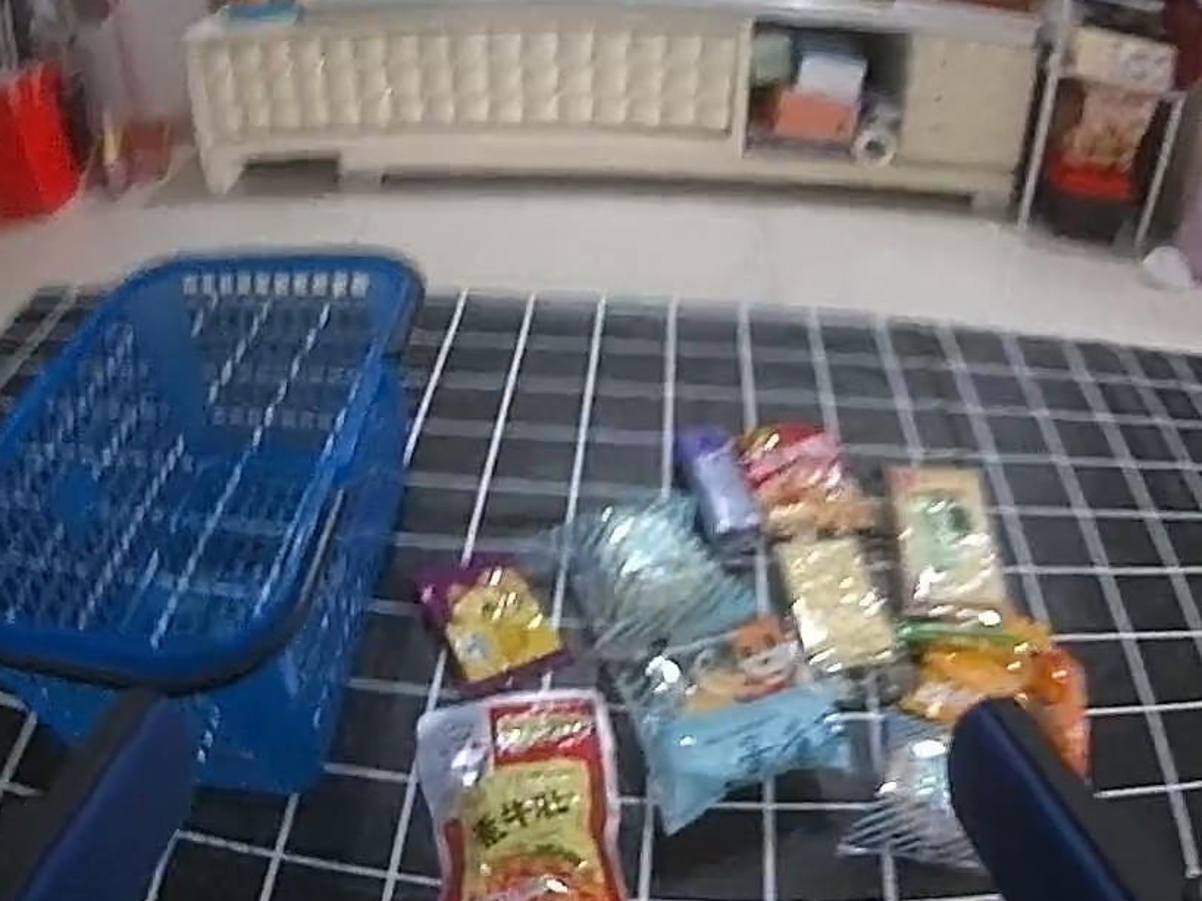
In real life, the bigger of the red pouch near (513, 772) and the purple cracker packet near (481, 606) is the red pouch.
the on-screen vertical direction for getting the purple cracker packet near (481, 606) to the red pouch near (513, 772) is down
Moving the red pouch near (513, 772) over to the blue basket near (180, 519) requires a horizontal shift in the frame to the left.
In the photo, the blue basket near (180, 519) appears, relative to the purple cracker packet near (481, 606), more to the left.
